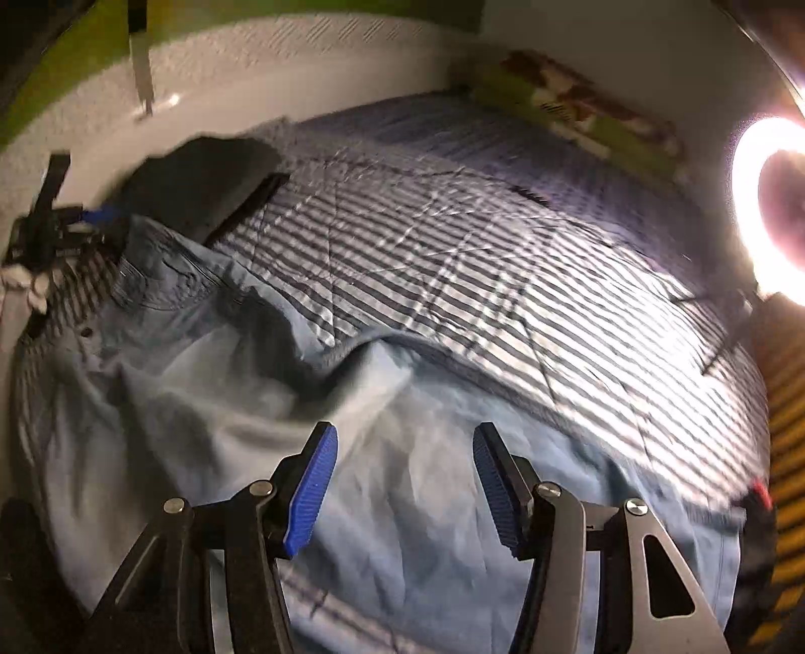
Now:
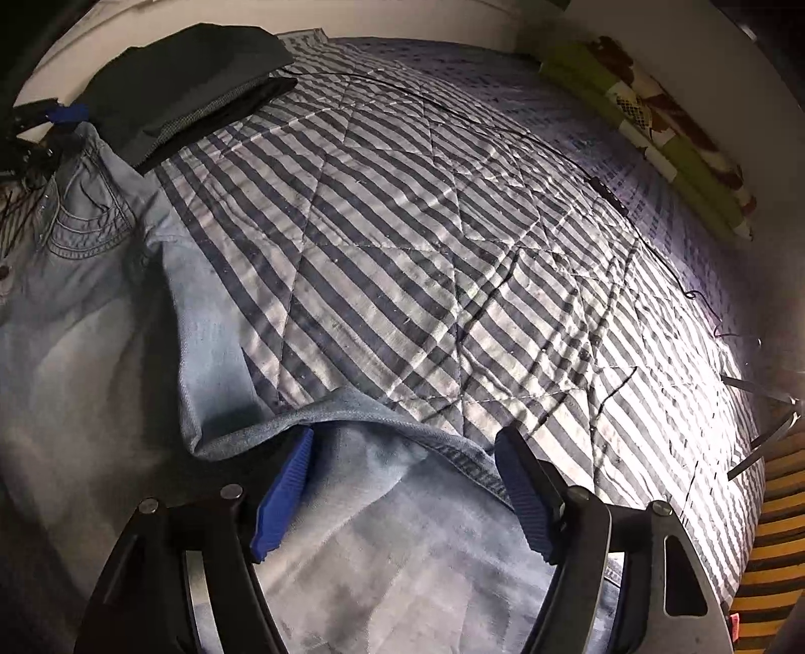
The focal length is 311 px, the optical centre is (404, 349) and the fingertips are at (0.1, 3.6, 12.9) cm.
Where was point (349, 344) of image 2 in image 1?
[369, 321]
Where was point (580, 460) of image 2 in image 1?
[526, 360]
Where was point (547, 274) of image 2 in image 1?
[480, 262]
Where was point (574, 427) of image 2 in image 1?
[515, 342]
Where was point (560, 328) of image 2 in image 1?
[493, 290]
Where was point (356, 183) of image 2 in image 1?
[352, 238]
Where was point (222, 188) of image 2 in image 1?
[269, 255]
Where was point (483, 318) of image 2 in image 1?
[441, 294]
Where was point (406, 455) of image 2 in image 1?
[410, 359]
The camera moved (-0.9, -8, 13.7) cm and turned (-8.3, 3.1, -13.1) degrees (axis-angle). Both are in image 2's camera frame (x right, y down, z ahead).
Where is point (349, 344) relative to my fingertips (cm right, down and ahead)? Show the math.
Same point in image 1: (369, 321)
Lens distortion: small
Corrected for the turn = (369, 321) rotated by (8.3, -3.1, 13.1) degrees = (364, 265)
Parallax in y = 265 − 344 = -79 px
Pixels from centre = 265 − 349 = -84 px
Depth = (focal length × move down − pixels from centre × move ahead) ÷ parallax = (311 × (-8) − (-84) × 13.7) ÷ (-79) = (-2488 − (-1150.8)) ÷ (-79) = -1337.2 ÷ (-79) = 16.9 cm
Right of the camera = (x − centre x) × depth ÷ focal length = (349 − 404) × 16.9 ÷ 311 = -3.0 cm
Down from the camera = (y − centre y) × depth ÷ focal length = (344 − 349) × 16.9 ÷ 311 = -0.3 cm
Offset = (right, down, depth) − fingertips = (-3.0, -0.3, 16.9) − (0.1, 3.6, 12.9) = (-3.1, -3.9, 4.0) cm
Is that point where the fingertips would close? no
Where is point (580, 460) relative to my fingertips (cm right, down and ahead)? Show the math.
Same point in image 1: (526, 360)
Lens distortion: too large to triangulate
Depth ≈ 17.3 cm
Right of the camera ≈ 11.7 cm
Down from the camera ≈ 7.4 cm
Offset = (right, down, depth) − fingertips = (11.7, 7.4, 17.3) − (0.1, 3.6, 12.9) = (11.6, 3.8, 4.4) cm
Is that point where the fingertips would close? no
